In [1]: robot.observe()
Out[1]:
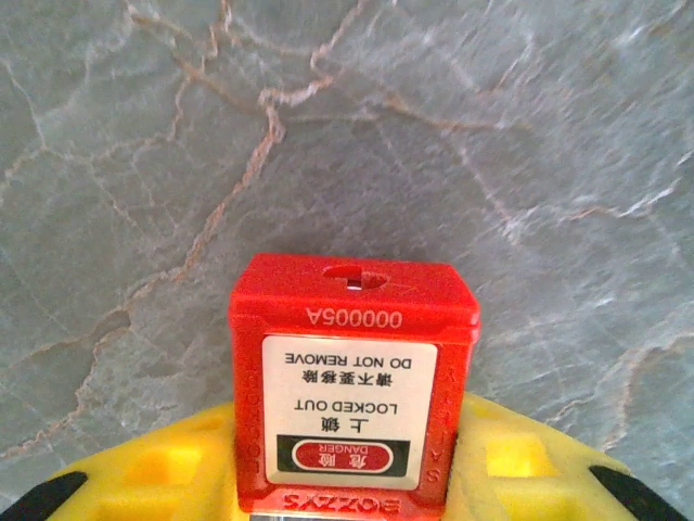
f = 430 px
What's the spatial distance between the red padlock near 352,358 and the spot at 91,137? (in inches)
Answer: 2.6 in
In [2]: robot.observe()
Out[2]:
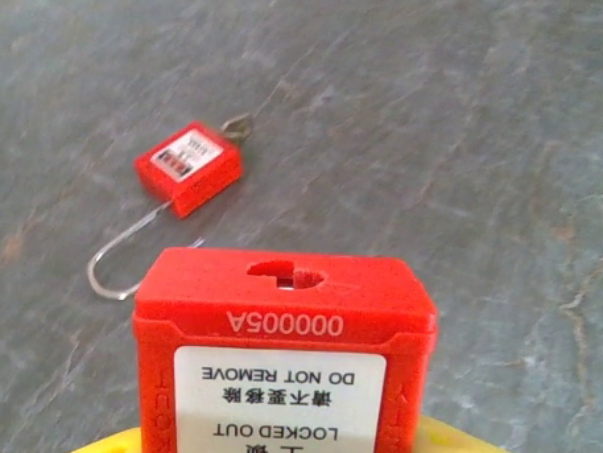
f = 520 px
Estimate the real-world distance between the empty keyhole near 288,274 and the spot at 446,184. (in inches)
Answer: The distance is about 9.1 in.
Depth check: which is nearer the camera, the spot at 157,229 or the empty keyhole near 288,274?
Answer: the empty keyhole near 288,274
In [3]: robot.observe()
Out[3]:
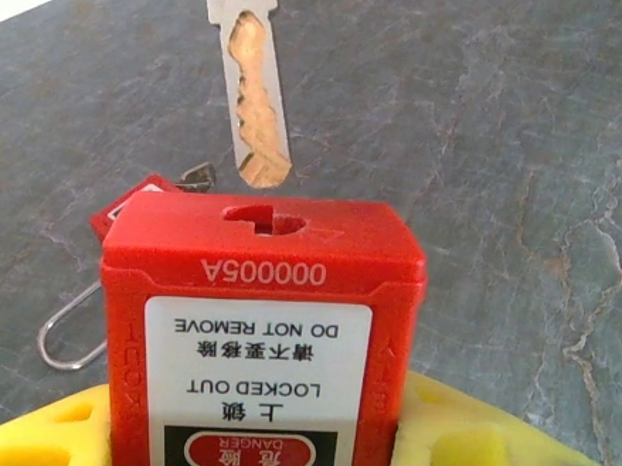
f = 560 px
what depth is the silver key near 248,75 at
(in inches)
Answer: Depth: 2.9 in.
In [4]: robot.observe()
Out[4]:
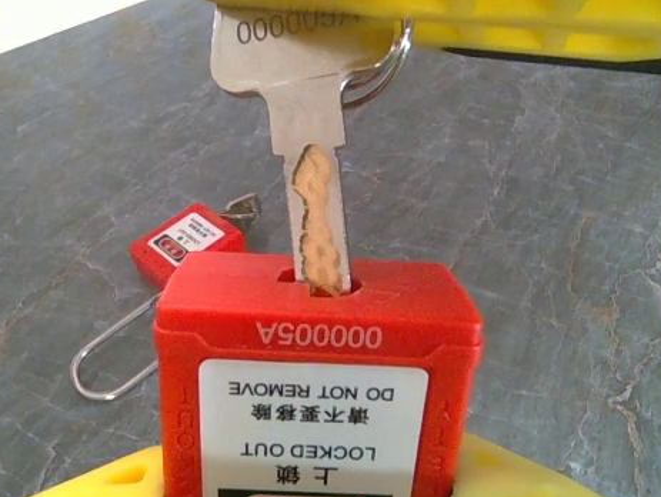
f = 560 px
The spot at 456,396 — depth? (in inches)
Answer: The depth is 2.7 in.
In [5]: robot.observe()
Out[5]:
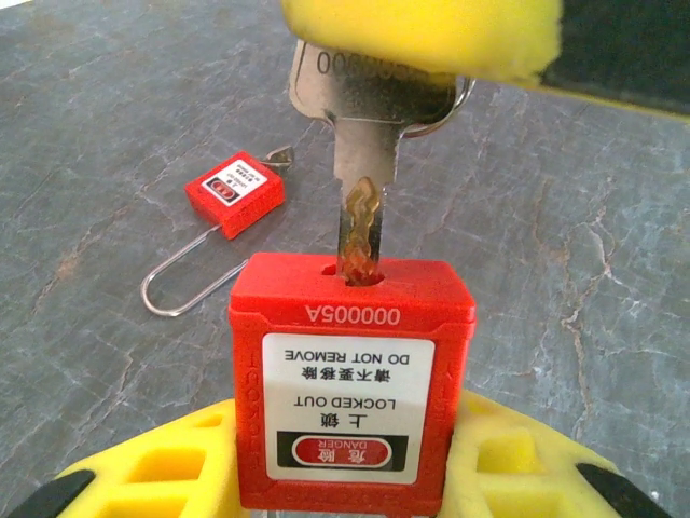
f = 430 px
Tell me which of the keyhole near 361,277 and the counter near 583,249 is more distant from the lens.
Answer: The farther one is the counter.
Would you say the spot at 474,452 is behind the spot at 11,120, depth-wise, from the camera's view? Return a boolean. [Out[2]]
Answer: false
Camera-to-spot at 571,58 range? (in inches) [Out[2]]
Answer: It's 14.5 in away.
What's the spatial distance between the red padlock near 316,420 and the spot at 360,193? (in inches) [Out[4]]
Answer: It's about 10.4 in.
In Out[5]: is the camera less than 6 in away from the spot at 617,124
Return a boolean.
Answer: false
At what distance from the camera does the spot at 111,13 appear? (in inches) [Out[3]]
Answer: Its depth is about 19.8 in.
